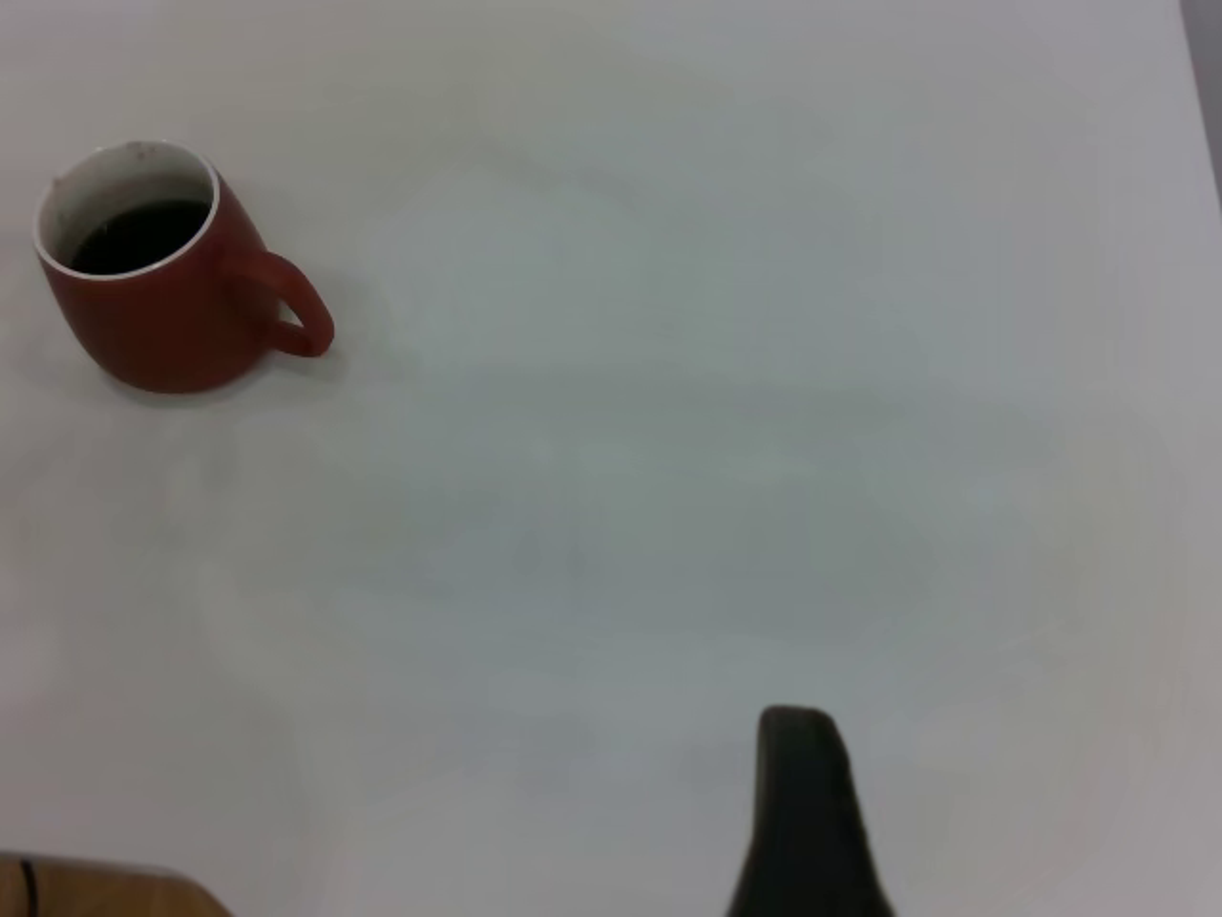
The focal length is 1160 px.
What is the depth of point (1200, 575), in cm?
51.7
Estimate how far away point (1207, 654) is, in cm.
49.9
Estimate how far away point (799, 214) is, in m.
0.613
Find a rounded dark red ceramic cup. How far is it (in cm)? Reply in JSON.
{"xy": [184, 323], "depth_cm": 51.7}
